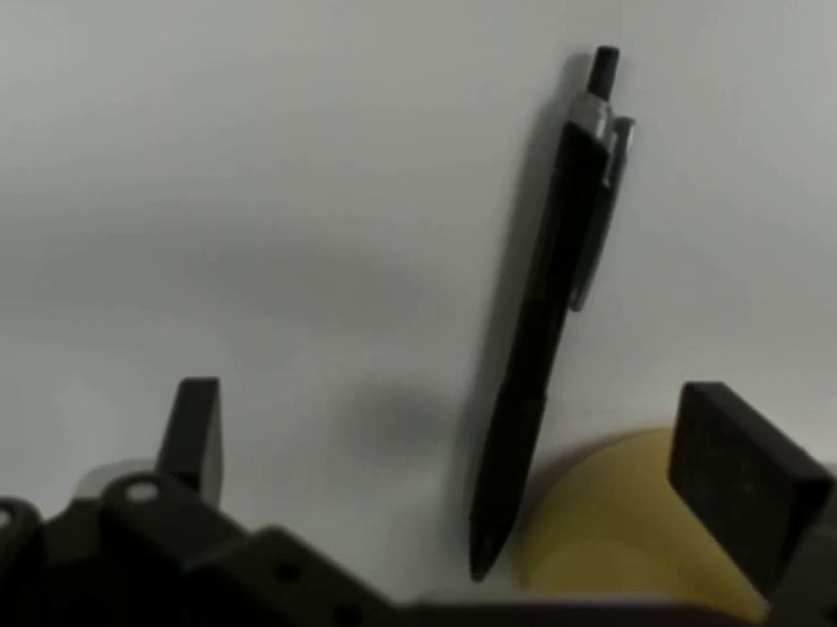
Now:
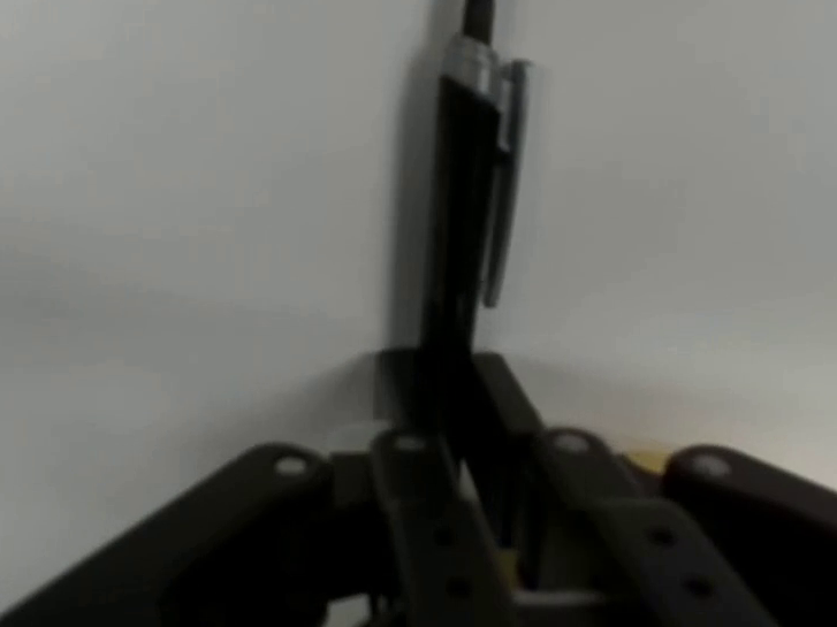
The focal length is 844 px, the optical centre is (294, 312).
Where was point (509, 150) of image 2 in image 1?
[610, 186]
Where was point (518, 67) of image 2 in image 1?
[624, 123]
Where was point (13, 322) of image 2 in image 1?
[175, 283]
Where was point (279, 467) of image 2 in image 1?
on the gripper
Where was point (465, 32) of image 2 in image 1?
[590, 90]
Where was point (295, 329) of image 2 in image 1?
[408, 315]
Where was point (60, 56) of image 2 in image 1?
[267, 70]
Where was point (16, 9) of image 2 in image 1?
[241, 29]
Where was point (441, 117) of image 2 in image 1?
[560, 155]
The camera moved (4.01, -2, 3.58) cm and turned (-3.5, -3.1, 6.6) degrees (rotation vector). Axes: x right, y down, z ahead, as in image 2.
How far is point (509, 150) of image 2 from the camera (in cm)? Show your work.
In image 1: (610, 186)
Lens distortion: small
Corrected for the turn = (610, 186) rotated by (3.5, 3.1, -6.6) degrees = (647, 90)
Shift in x = 647 - 509 = 138 px
Pixels from centre = 647 - 294 = 353 px
Depth = (focal length · move right - pixels from centre · move ahead) / shift = (844 · 4.01 - 353 · 3.58) / 138 = (3384.44 - 1263.74) / 138 = 2120.7 / 138 = 15.4 cm
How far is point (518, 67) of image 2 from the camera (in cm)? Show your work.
In image 1: (624, 123)
Lens distortion: small
Corrected for the turn = (624, 123) rotated by (3.5, 3.1, -6.6) degrees = (656, 22)
Shift in x = 656 - 518 = 138 px
Pixels from centre = 656 - 294 = 362 px
Depth = (focal length · move right - pixels from centre · move ahead) / shift = (844 · 4.01 - 362 · 3.58) / 138 = (3384.44 - 1295.96) / 138 = 2088.48 / 138 = 15.1 cm
